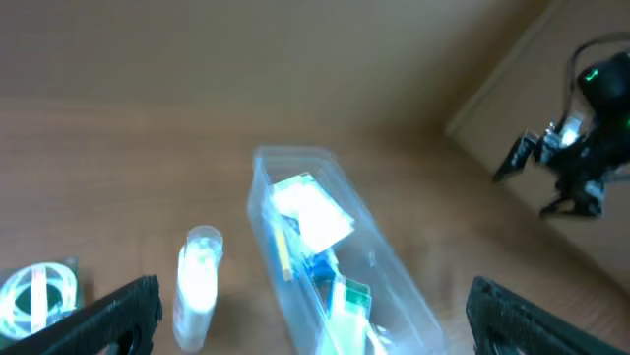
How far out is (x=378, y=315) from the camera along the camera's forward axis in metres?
0.423

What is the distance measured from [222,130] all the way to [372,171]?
0.324 m

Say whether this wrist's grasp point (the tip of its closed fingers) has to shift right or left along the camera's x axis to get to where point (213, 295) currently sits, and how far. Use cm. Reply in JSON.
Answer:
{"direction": "left", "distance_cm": 9.1}

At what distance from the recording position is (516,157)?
0.466 m

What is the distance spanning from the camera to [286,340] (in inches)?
14.50

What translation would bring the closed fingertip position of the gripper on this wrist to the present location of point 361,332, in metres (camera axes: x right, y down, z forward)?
(0.054, 0.145, 0.275)

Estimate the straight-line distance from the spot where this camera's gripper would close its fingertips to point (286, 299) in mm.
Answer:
328

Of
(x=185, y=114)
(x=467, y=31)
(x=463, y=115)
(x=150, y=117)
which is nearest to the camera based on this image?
(x=150, y=117)

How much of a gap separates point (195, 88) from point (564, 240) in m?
0.921

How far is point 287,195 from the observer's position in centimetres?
43.5

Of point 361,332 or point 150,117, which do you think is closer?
point 361,332

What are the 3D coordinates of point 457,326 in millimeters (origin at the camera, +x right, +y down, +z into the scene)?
(209, 220, 471)

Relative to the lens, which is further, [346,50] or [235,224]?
[346,50]

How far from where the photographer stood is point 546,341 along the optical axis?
0.064 m

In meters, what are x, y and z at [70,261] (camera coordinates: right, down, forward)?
(-0.269, 0.091, 0.346)

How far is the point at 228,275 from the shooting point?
15.80 inches

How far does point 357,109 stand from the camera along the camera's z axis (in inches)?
31.48

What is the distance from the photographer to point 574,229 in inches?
31.26

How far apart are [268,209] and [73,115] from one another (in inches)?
14.08

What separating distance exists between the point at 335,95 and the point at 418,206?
309 millimetres

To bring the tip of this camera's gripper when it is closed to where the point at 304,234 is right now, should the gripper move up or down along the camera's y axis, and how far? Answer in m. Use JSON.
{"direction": "down", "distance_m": 0.036}

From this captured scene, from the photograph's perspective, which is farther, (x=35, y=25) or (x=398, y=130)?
(x=398, y=130)

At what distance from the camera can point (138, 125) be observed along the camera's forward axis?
539 mm

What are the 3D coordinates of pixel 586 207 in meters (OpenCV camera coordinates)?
(0.378, 0.041, 0.443)

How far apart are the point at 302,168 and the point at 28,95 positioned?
0.431 m

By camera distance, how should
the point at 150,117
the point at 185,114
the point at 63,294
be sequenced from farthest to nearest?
the point at 185,114
the point at 150,117
the point at 63,294

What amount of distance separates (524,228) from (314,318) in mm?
662
